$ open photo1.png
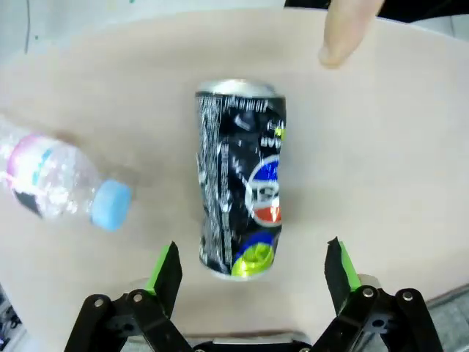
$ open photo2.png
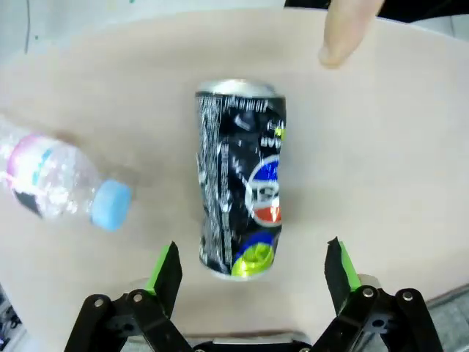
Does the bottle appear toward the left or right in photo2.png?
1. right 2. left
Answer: 2
